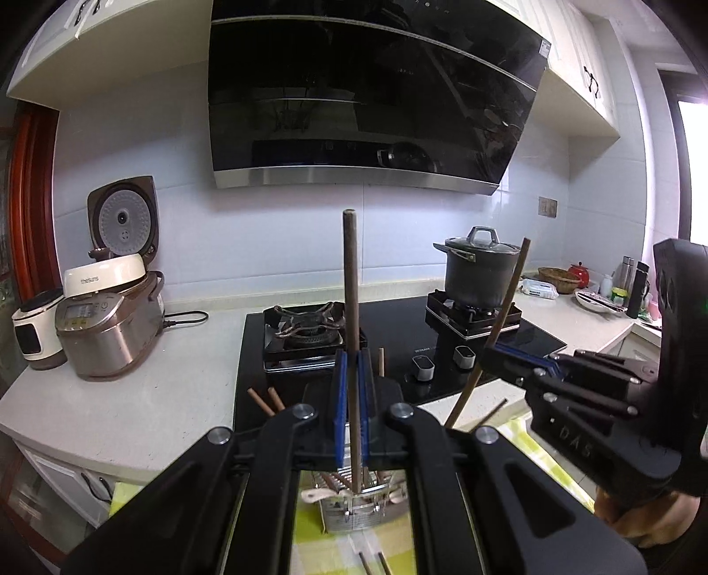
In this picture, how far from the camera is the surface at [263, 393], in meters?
It's 0.442 meters away.
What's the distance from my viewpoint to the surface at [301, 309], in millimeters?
The camera is 670 millimeters from the surface at [301, 309].
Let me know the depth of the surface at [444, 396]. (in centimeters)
44.5 centimeters, roughly.
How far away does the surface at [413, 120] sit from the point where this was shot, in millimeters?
Somewhere near 597 millimeters.
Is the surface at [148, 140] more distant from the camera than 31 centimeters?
Yes
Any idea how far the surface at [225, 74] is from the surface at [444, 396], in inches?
It comes to 30.9 inches.
